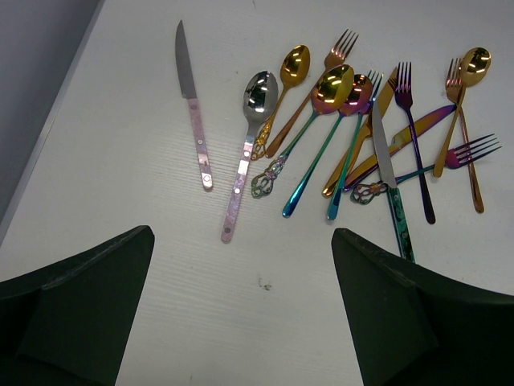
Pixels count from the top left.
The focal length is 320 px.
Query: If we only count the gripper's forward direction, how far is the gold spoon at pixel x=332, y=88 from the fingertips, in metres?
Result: 0.263 metres.
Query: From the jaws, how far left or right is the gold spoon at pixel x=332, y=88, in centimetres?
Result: Right: 10.0 centimetres.
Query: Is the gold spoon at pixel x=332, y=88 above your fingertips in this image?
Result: Yes.
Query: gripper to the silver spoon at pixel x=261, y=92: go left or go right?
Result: Right.
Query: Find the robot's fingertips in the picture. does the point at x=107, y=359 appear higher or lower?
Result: Lower.
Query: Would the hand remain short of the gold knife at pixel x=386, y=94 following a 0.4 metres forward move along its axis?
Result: No.
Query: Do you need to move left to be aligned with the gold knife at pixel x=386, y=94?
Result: No.
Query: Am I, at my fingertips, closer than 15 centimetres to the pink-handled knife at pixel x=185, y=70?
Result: No.
